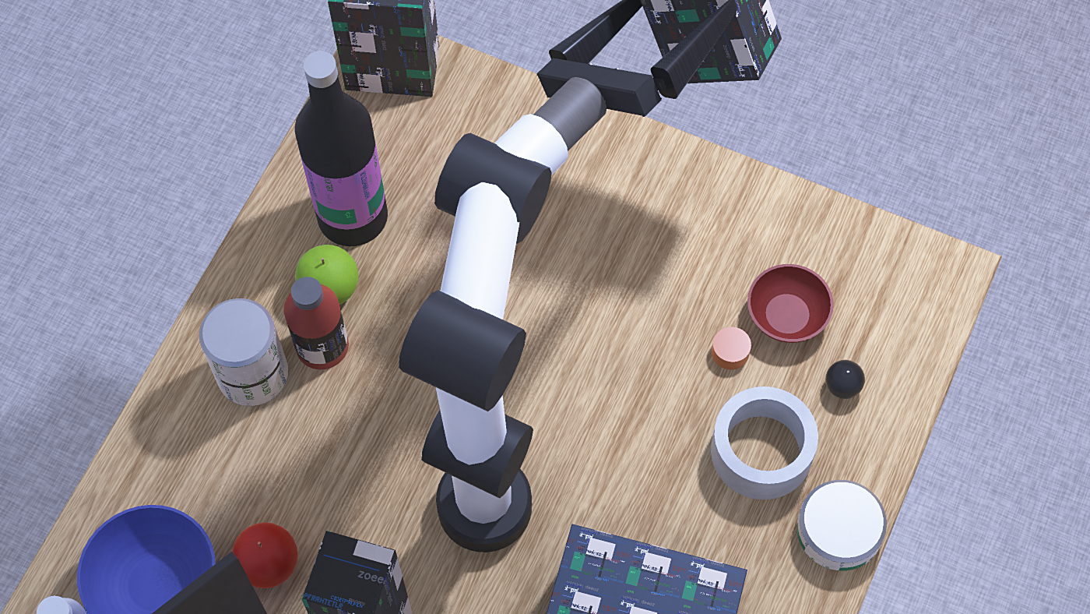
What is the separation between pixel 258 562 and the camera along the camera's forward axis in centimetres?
180.2

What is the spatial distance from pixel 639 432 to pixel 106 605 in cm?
55.3

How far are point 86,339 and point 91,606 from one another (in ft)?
3.943

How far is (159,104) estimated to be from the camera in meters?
3.125

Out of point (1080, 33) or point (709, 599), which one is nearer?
point (709, 599)

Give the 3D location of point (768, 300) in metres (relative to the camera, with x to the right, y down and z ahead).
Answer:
(0.233, -0.007, 1.968)

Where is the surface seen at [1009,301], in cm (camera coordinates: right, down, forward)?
(73.0, -0.8, 296.1)

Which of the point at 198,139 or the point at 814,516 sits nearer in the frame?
the point at 814,516

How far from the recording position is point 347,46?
200.2 centimetres

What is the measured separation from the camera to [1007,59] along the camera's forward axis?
10.327ft

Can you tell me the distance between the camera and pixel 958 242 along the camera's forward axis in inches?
78.78

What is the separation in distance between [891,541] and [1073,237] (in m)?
0.603

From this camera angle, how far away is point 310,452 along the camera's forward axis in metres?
1.908

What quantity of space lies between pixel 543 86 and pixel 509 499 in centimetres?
40.3

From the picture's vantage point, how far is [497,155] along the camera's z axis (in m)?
1.614

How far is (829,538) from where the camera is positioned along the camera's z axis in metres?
1.829

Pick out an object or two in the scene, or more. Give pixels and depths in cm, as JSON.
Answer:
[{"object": "bottle", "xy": [316, 324], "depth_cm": 185.7}]

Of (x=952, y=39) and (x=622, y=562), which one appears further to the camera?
(x=952, y=39)
